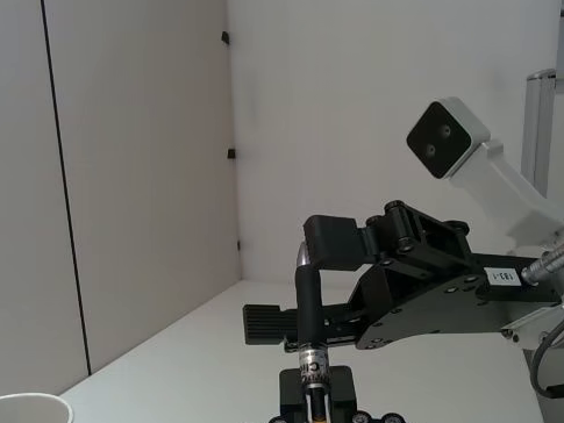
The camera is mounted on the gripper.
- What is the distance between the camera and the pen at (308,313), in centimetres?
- About 18.1 centimetres
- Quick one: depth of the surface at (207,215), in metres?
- About 0.800 metres
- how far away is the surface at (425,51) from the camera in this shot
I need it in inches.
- About 28.3 inches
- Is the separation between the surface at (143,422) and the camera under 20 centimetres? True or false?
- False
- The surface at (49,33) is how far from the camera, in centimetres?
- About 48.7 centimetres
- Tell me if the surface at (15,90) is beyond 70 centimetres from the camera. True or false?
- False
